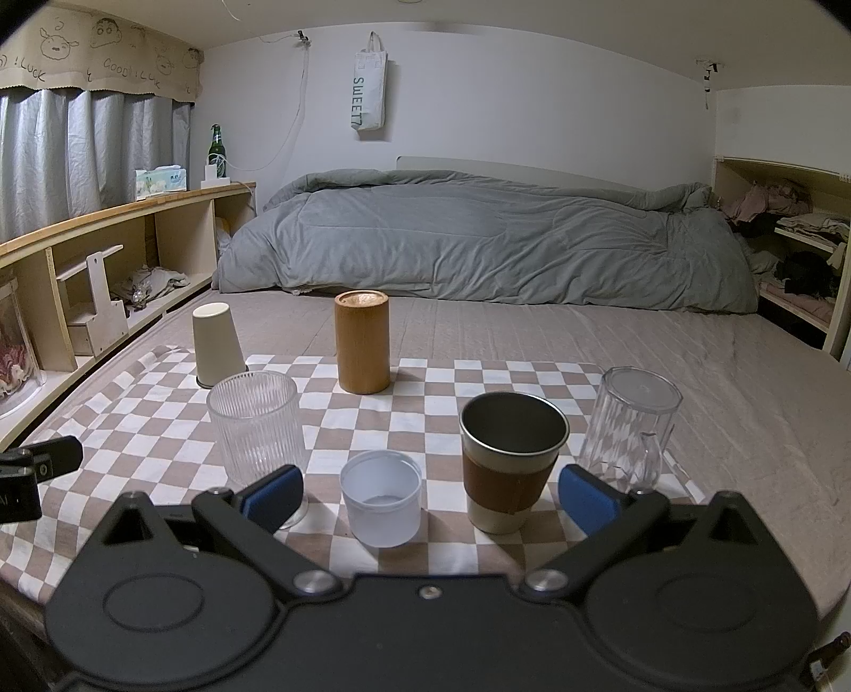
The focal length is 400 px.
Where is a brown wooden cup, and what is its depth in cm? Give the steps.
Position in the image: (363, 342)
Edges: (335, 342), (389, 342)
Apparent size = 389 - 335 = 54 px
Actual size ≈ 6.8 cm
Distance = focal length × actual size / apparent size = 400 × 6.8 / 54 = 50.4 cm
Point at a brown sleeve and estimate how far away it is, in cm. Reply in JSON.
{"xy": [505, 488], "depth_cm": 27.7}
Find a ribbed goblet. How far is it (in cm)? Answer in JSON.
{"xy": [256, 426], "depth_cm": 25.1}
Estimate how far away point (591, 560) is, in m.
0.061
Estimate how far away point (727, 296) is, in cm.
110.0
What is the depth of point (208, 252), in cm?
109.8
